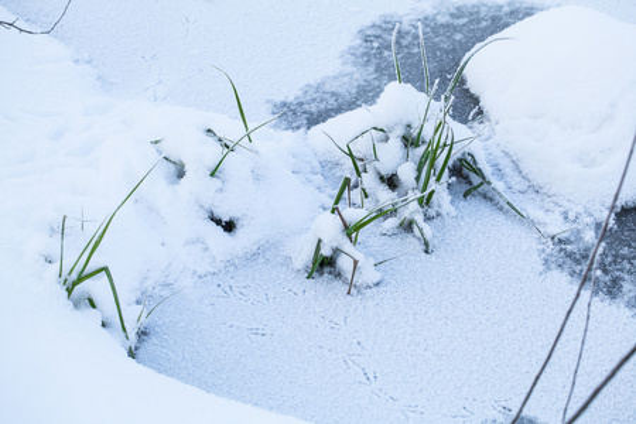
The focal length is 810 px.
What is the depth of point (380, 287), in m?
1.544
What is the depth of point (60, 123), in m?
1.786
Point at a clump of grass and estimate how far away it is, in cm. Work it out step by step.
Pixel: (91, 273)
Edge pixels: (129, 355), (153, 166)
Span in the image = sqrt((153 - 129)**2 + (355 - 166)**2) = 191 px
Real span ~ 31.5 cm
Depth = focal length * real span / span in the image = 810 * 31.5 / 191 = 133.6 cm
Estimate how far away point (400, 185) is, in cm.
168.7
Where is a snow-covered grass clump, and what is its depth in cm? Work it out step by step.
Pixel: (392, 171)
Edge pixels: (310, 276), (491, 41)
Span in the image = sqrt((491 - 310)**2 + (276 - 41)**2) = 297 px
Real span ~ 61.3 cm
Depth = focal length * real span / span in the image = 810 * 61.3 / 297 = 167.2 cm
